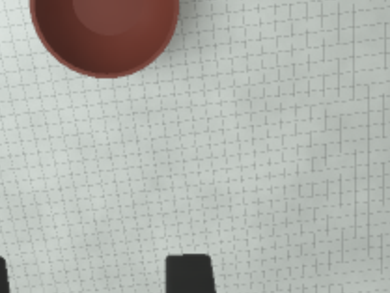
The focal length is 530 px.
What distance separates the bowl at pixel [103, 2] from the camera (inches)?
approx. 13 in
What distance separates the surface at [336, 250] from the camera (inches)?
approx. 17 in
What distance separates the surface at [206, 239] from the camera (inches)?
approx. 17 in
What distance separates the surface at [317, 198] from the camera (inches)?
approx. 16 in
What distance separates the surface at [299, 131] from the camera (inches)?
approx. 15 in
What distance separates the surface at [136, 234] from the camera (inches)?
approx. 16 in
